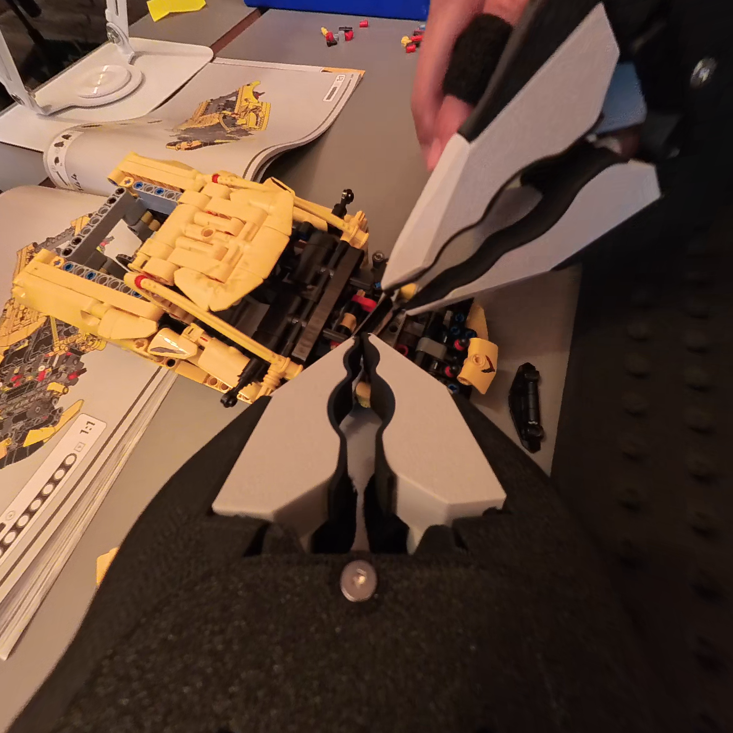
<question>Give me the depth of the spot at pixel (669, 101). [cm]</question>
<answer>9.7 cm</answer>
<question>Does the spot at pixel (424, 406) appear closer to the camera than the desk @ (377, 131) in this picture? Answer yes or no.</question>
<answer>yes</answer>
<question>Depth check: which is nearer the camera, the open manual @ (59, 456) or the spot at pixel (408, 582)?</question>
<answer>the spot at pixel (408, 582)</answer>
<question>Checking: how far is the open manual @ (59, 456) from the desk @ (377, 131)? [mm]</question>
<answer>347 mm</answer>
